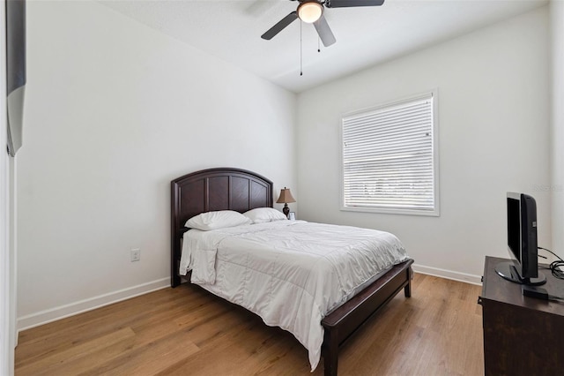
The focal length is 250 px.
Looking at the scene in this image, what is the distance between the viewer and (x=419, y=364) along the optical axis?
1564mm

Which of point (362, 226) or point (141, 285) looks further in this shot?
point (362, 226)

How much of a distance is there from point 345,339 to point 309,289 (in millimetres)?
394

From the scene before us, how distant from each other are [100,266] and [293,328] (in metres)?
1.96

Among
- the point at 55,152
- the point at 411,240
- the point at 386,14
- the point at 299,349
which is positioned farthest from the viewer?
the point at 411,240

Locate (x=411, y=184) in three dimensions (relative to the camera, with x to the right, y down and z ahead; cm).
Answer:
(170, -4, 327)

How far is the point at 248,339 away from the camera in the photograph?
1812mm

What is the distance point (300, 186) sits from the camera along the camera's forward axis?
4.58 meters

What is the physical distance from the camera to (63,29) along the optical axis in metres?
2.18

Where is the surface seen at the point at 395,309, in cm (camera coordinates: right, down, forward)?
(103, 110, 226)

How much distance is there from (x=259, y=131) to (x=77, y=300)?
2962mm

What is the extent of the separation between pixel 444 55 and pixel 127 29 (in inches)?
142

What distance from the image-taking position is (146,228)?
2.68 metres

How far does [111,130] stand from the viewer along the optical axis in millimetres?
2441

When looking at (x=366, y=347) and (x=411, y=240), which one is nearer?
(x=366, y=347)

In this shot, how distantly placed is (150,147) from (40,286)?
152 cm

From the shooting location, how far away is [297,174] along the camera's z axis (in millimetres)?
4613

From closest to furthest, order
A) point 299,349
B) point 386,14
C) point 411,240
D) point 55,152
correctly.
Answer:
1. point 299,349
2. point 55,152
3. point 386,14
4. point 411,240

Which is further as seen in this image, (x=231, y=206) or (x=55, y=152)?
(x=231, y=206)

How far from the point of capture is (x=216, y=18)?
2.60 meters

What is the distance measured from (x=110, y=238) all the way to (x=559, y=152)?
4.07 metres

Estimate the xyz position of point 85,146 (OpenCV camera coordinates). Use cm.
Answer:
(-181, -38, 228)

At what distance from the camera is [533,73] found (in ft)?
8.17
